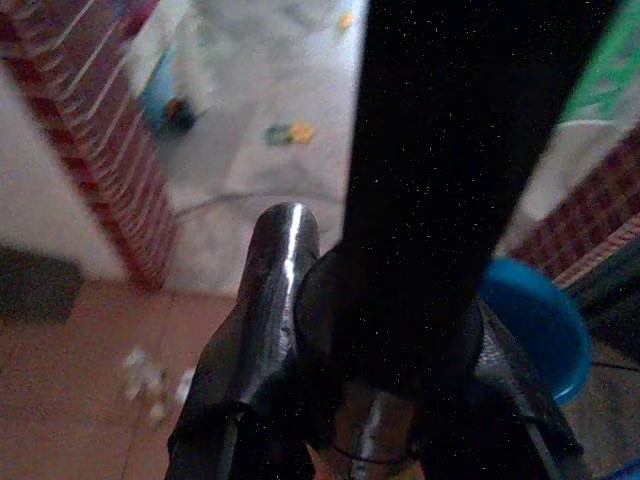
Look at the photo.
1. Measured from the camera, is the surface at (135, 125) farther than the surface at (521, 246)? Reply YES or NO.
NO
2. The surface at (207, 237) is how far from the surface at (521, 246)?
Approx. 0.777 meters
3. Which object, the surface at (54, 132) or the surface at (190, 250), has more distance to the camera?
The surface at (190, 250)
4. Depth estimate for the surface at (298, 189), please.
Approx. 1.111 meters
